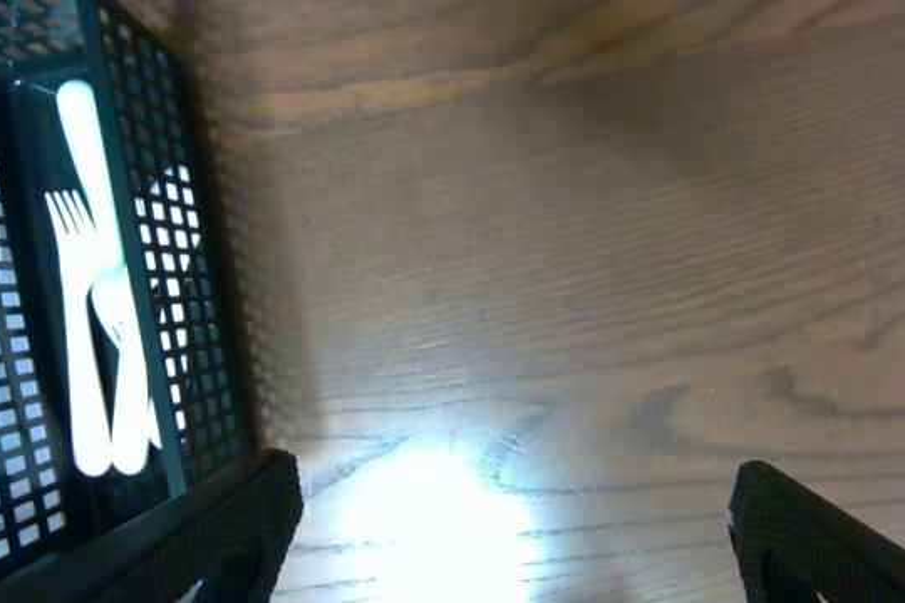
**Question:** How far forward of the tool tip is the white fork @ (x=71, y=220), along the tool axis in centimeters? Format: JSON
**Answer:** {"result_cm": 21.4}

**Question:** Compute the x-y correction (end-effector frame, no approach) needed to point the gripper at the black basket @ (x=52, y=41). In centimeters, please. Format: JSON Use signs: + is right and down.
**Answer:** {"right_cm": -24.6, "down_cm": -7.7}

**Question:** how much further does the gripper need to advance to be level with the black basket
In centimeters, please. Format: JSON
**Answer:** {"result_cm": 24.5}

